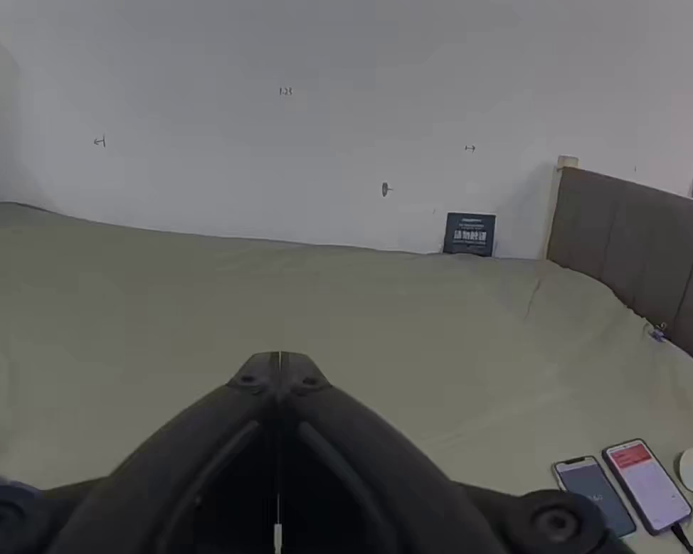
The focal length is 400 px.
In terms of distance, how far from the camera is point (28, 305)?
2.000 feet

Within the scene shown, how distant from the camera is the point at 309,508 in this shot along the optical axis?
0.089 meters

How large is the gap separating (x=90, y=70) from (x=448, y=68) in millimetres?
1210

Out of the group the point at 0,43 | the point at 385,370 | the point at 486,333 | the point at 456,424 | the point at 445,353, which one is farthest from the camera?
the point at 0,43

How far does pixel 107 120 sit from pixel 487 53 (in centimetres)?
129.7

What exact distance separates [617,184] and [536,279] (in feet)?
1.112

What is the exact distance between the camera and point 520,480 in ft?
1.500

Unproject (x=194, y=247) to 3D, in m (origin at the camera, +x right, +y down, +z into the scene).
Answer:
(-0.421, -0.074, 1.072)

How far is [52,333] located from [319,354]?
1.499ft

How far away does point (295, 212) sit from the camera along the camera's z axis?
4.173 ft

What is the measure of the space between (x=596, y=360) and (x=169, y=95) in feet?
4.391

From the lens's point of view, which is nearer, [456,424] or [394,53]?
[456,424]

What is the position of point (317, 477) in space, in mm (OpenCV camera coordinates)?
(-5, 44, 83)

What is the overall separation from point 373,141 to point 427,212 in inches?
11.51

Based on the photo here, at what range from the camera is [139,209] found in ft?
4.046

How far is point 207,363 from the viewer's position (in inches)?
23.75

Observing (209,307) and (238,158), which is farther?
(238,158)

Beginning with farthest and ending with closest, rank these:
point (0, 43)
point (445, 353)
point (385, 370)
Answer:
point (0, 43) → point (445, 353) → point (385, 370)

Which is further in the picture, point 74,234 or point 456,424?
point 74,234

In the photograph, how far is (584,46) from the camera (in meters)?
1.126

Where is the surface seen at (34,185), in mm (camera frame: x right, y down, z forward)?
(-1158, -283, 1175)

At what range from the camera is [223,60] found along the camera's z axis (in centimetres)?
107.8

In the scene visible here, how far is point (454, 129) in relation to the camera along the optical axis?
3.972ft
